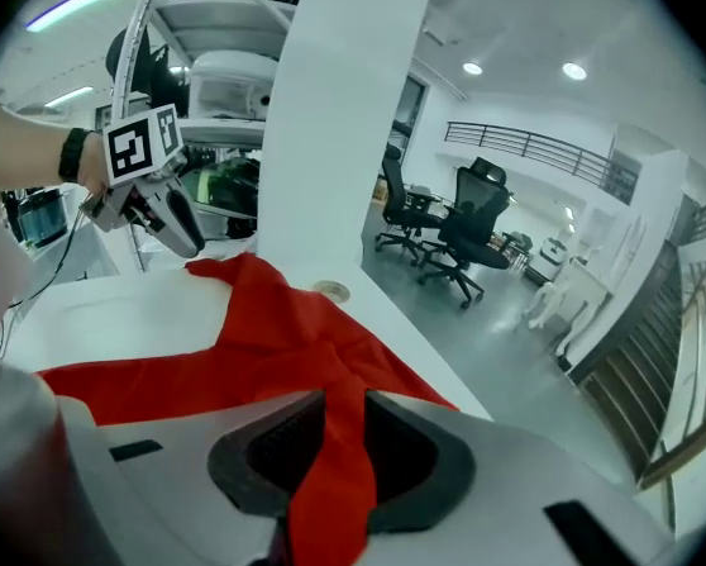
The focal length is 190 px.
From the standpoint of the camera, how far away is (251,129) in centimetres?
42.8

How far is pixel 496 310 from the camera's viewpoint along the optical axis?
1538 millimetres

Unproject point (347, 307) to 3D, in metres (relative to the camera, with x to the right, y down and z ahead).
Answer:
(-0.008, 0.034, 0.263)

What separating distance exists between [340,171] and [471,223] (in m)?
1.54

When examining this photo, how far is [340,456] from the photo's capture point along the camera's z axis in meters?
0.11

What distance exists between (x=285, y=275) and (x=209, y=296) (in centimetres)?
11.7

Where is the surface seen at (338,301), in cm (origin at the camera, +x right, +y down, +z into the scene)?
(-2.1, 2.7, 26.9)

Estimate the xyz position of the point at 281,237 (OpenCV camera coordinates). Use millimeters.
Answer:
(-162, -105, 415)

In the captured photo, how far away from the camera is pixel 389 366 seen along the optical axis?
18.2cm

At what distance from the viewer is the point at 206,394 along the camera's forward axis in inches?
4.35

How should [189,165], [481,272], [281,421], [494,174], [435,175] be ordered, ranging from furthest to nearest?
[435,175], [481,272], [494,174], [189,165], [281,421]

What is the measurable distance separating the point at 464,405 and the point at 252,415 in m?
0.21

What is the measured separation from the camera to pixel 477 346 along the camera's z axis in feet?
3.49

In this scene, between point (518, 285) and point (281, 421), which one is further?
point (518, 285)

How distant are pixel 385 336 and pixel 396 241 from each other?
6.165ft

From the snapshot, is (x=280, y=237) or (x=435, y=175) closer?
(x=280, y=237)

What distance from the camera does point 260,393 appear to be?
0.430 ft

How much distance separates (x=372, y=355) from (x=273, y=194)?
35.5cm

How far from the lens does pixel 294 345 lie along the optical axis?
0.559ft

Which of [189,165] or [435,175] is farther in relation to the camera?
[435,175]

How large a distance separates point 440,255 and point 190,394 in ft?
8.35

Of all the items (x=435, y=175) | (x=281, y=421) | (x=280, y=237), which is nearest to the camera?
(x=281, y=421)

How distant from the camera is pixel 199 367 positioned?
0.12 metres
